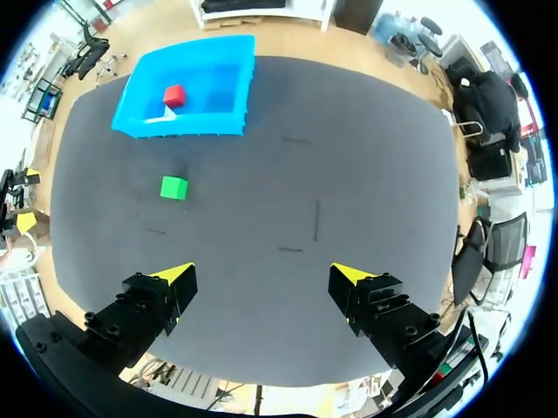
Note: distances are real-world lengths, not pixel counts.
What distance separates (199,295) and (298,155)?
274mm

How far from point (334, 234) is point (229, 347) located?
0.906ft

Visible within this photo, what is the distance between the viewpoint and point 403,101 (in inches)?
10.43

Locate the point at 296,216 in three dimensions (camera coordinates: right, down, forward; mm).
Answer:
(40, 19, 263)

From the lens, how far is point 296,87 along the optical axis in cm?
27.0

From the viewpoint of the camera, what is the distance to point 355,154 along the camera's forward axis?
0.264m

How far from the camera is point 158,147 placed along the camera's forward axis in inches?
10.68

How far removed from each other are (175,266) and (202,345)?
169 millimetres

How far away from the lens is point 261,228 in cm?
26.3

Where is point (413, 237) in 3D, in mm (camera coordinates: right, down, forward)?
(265, 63, 257)

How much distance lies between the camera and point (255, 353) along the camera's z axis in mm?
254

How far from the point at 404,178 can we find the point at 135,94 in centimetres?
50.7

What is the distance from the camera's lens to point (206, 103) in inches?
10.58

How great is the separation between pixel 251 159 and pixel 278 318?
25.4cm

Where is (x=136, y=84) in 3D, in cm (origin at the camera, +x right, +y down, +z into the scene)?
(-24.1, -21.7, 21.7)

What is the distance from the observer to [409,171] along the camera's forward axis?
0.261 meters

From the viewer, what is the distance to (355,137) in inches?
10.43

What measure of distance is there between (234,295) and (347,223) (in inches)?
8.16
